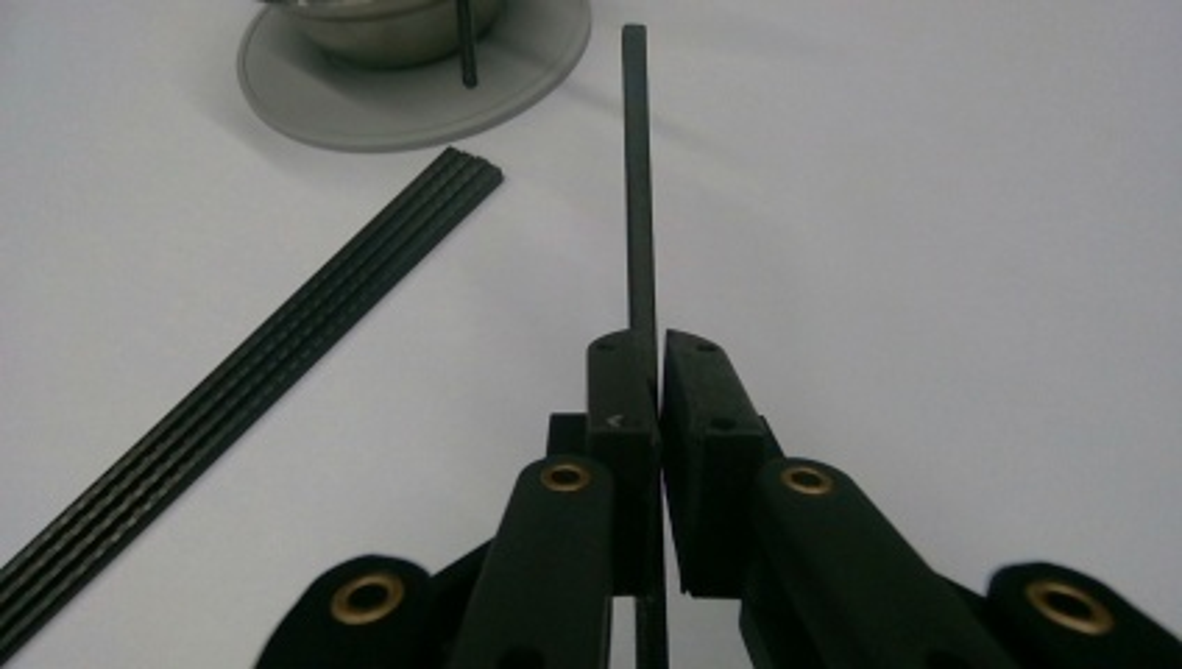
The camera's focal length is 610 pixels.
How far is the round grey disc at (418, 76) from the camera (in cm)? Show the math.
Real size ≈ 14.3 cm
Opposite edges: (241, 82), (569, 71)
Size in the image = √((569 − 241)² + (82 − 71)²) = 328 px
Depth = focal length × real size ÷ size in the image = 610 × 14.3 ÷ 328 = 26.6 cm
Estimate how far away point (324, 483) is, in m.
0.169
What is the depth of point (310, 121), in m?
0.243
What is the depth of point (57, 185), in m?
0.239
